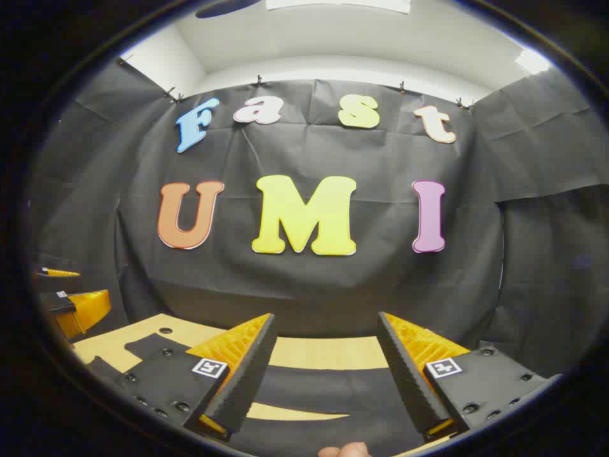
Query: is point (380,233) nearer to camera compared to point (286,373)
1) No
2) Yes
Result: 1)
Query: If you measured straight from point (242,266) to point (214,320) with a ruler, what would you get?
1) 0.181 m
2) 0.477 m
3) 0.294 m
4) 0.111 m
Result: 3)
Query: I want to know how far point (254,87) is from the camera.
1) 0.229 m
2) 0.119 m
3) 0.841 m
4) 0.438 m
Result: 3)
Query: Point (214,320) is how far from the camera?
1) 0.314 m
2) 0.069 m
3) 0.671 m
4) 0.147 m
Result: 3)
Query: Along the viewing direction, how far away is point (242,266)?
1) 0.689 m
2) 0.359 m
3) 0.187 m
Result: 1)
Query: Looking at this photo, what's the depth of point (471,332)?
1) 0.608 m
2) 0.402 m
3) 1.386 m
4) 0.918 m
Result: 1)
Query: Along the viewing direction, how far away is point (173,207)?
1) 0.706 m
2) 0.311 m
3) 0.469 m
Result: 1)
